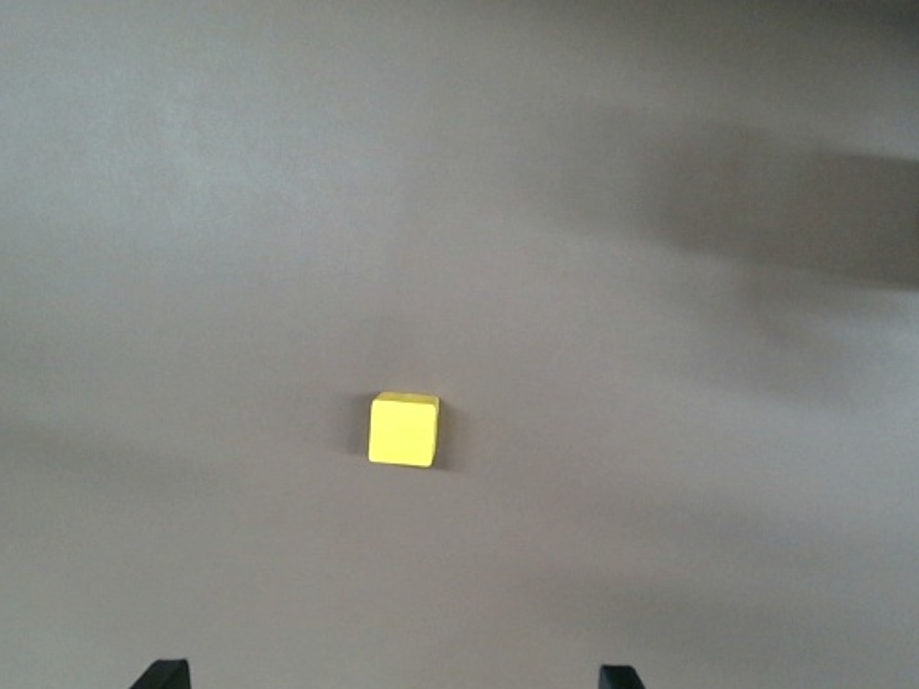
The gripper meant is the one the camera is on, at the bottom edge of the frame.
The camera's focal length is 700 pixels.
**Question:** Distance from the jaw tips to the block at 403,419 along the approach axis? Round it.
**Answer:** Approx. 38 cm

